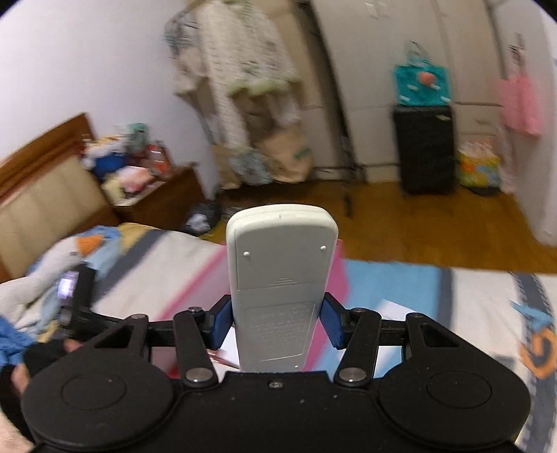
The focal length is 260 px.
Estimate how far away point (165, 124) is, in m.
1.451
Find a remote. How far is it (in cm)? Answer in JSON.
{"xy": [278, 272], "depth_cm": 10.7}
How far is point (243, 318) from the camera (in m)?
0.119
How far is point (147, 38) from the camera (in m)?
1.162
